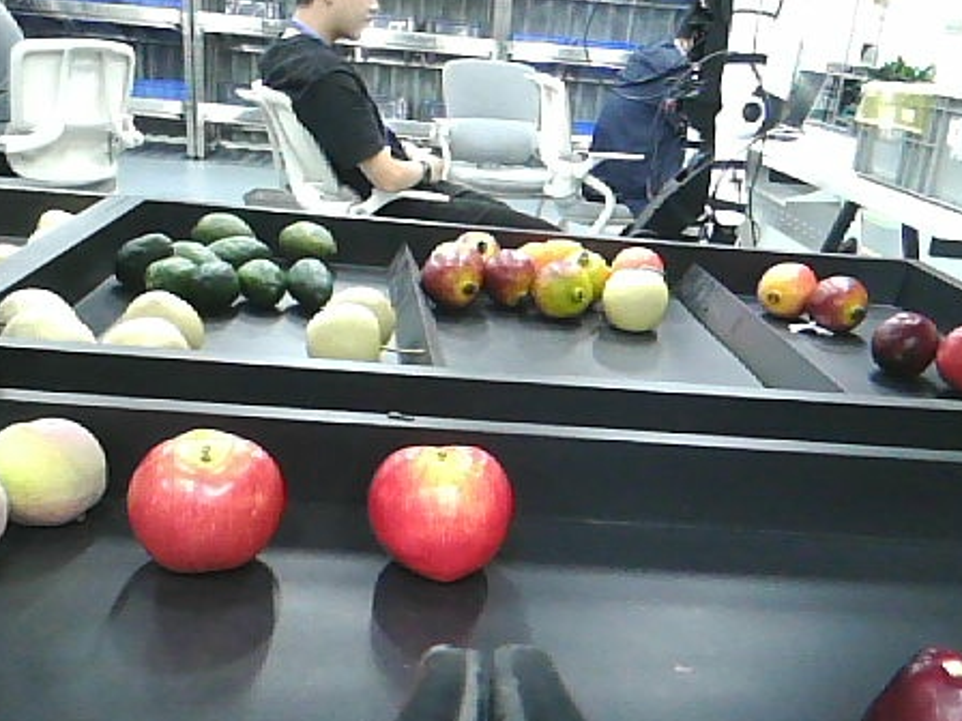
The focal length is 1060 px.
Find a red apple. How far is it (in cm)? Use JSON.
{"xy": [205, 494], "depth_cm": 67.7}
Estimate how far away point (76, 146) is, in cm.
336.6
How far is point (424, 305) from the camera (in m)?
1.283
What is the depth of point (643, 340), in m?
1.361
